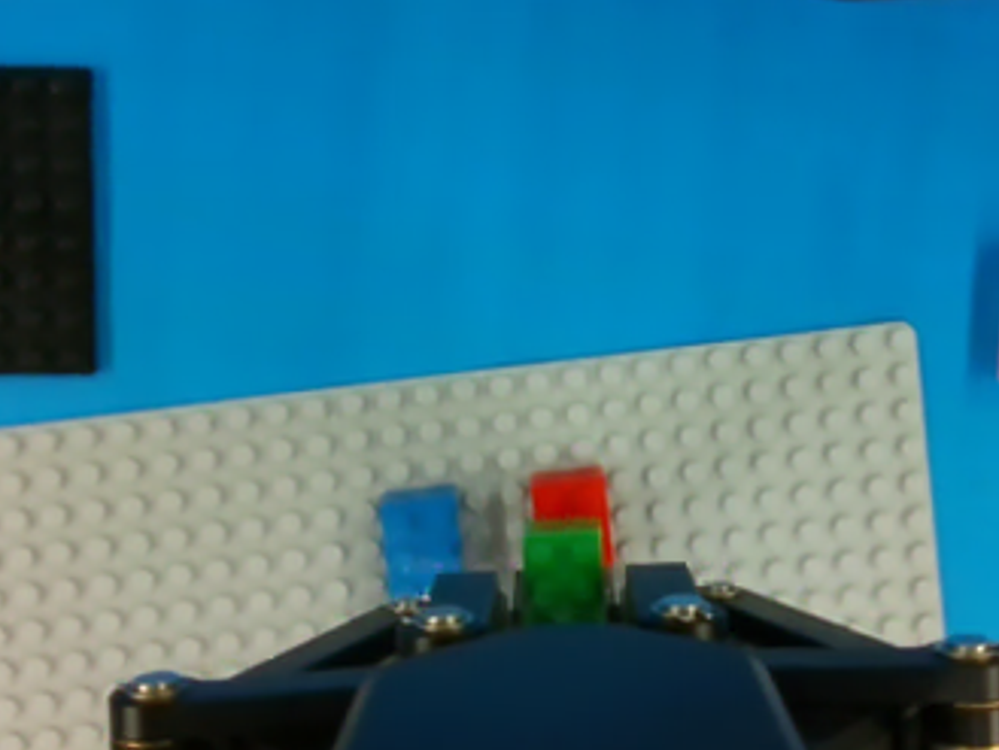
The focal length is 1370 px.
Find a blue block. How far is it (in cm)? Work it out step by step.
Pixel: (414, 511)
Endpoints: (385, 546), (460, 537)
Size in the image = sqrt((460 - 385)^2 + (546 - 537)^2) = 76 px
True size ≈ 1.6 cm
Distance = focal length * true size / size in the image = 1370 * 1.6 / 76 = 28.8 cm
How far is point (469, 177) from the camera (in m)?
0.29
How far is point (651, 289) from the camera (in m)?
0.30
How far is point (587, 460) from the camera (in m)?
0.30
